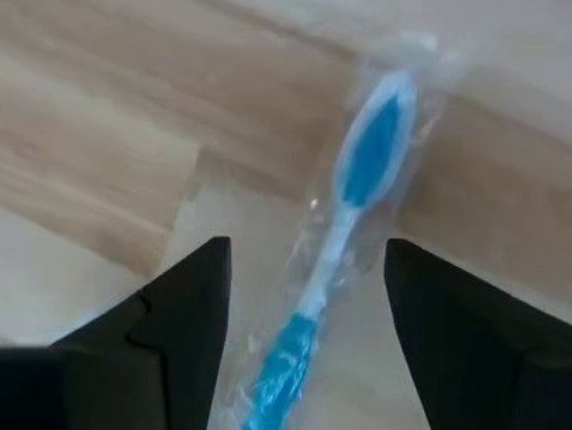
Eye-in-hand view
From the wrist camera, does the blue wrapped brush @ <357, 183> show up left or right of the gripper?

right

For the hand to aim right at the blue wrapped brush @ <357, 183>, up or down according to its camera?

up

